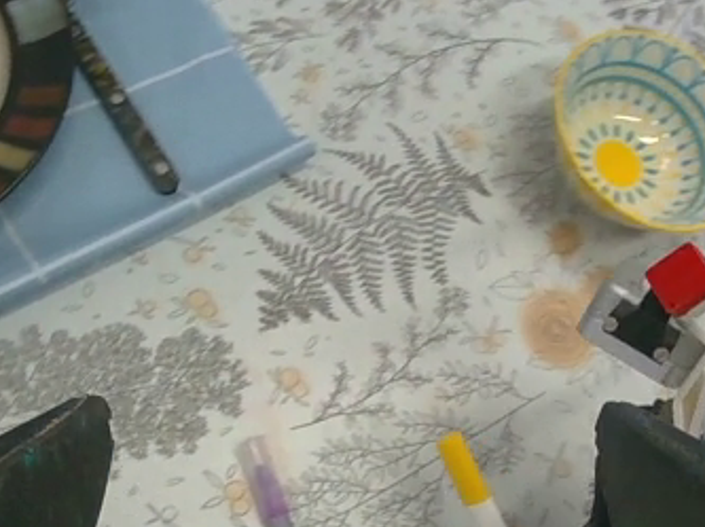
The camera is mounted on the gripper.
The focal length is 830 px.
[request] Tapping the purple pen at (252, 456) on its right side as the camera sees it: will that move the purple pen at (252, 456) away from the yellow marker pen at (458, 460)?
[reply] Yes.
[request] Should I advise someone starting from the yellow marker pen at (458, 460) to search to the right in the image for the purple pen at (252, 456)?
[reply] No.
